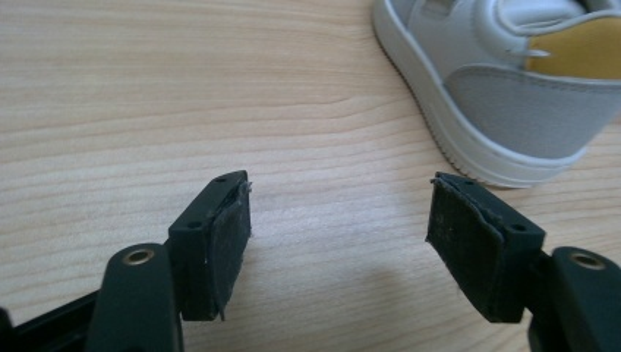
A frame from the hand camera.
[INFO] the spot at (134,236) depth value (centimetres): 11
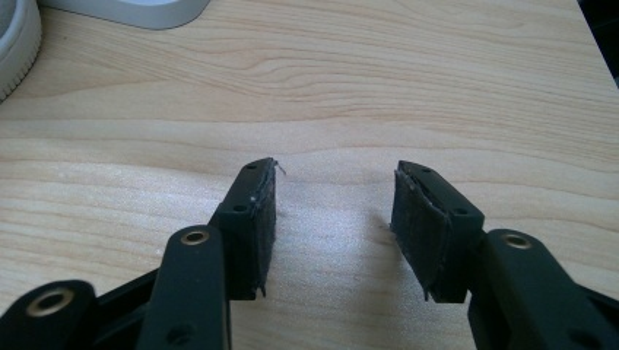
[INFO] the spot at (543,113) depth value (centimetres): 15
